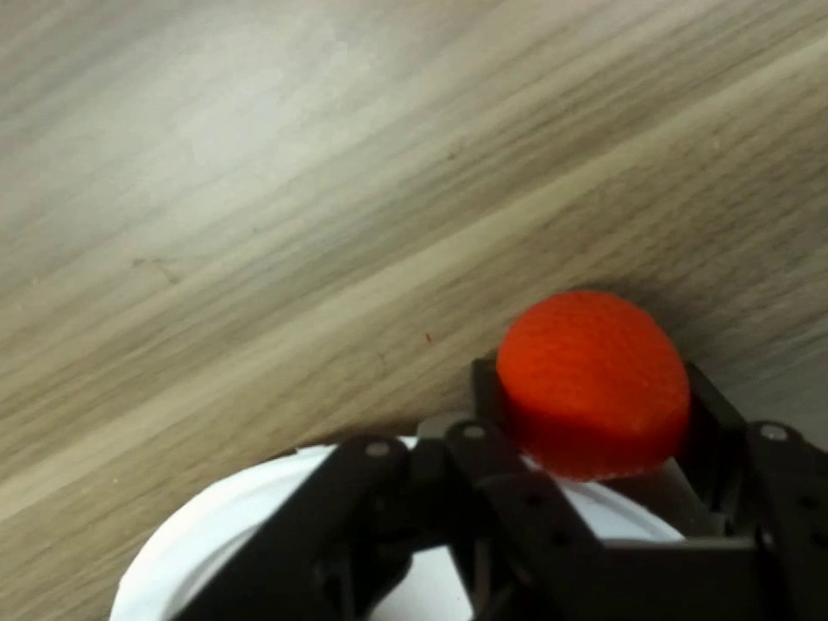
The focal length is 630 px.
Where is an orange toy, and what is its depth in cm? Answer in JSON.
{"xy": [592, 372], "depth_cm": 14.0}
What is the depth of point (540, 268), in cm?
16.7
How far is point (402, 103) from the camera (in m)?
0.159
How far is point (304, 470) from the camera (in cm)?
16.8
